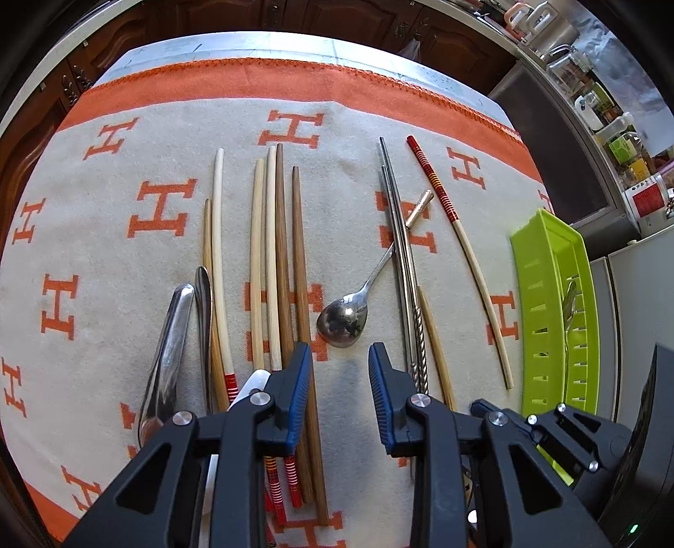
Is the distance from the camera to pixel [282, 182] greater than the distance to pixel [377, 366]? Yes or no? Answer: yes
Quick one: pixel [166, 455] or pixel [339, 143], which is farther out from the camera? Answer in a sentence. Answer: Between pixel [166, 455] and pixel [339, 143], the one that lies farther from the camera is pixel [339, 143].
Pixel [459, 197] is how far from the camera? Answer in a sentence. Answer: The distance between the camera and pixel [459, 197] comes out to 0.206 m.
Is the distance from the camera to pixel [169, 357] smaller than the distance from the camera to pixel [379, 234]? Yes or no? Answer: yes
